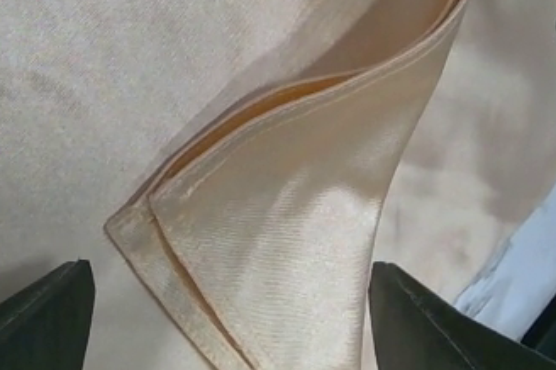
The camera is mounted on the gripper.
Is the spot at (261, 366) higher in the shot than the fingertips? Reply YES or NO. NO
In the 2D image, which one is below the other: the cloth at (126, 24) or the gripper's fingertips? the gripper's fingertips
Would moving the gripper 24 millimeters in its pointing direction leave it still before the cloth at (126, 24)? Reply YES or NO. YES
